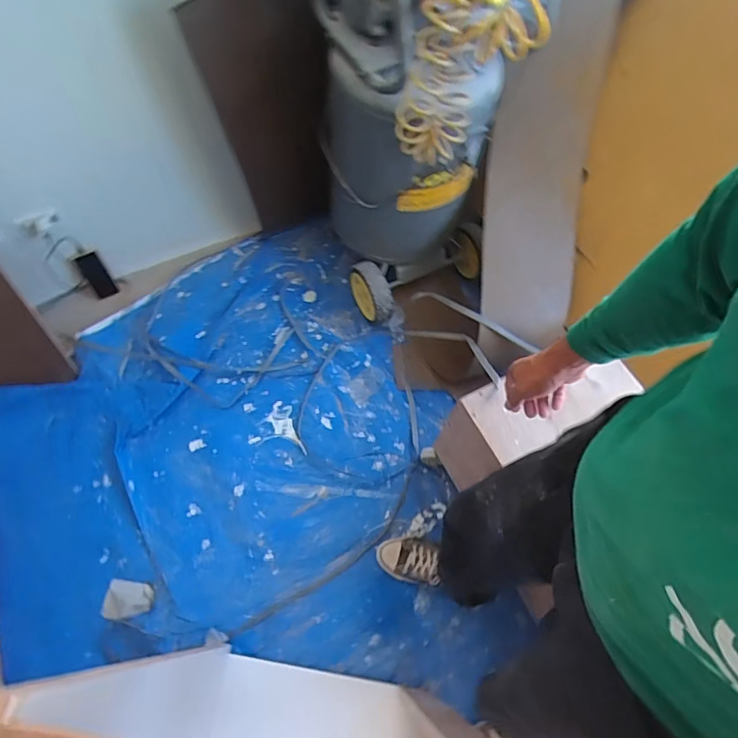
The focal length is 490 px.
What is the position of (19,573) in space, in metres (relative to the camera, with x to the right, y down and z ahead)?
(-0.841, 0.492, 1.181)

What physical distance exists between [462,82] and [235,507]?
112.0 centimetres

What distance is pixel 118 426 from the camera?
135.1cm

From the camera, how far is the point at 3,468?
1.250 m

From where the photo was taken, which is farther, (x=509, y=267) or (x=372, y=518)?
(x=509, y=267)

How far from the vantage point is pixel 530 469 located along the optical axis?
671 millimetres

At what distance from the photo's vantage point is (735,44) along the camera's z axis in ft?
3.658

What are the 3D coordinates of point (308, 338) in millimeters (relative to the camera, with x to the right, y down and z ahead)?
(-189, -96, 1532)

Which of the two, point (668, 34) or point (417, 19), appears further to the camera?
point (668, 34)

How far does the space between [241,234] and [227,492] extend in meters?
0.896

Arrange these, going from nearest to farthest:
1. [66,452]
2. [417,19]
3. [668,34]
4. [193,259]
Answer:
[417,19] < [668,34] < [66,452] < [193,259]

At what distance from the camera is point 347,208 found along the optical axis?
1396 mm

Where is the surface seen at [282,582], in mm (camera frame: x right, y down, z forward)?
(-214, 528, 1216)

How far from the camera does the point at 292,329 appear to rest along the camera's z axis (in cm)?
153.5

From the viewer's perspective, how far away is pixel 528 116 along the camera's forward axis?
1.215 m

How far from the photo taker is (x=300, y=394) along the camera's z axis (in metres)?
1.461

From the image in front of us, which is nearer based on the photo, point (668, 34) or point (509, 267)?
point (668, 34)

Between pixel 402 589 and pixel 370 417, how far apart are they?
47.0 centimetres

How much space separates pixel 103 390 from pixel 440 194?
3.502ft

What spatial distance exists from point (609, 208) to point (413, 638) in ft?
4.038

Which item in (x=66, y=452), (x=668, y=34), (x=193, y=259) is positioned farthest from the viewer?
(x=193, y=259)

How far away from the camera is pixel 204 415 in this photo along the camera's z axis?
138.8 centimetres

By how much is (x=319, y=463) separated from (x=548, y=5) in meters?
1.158
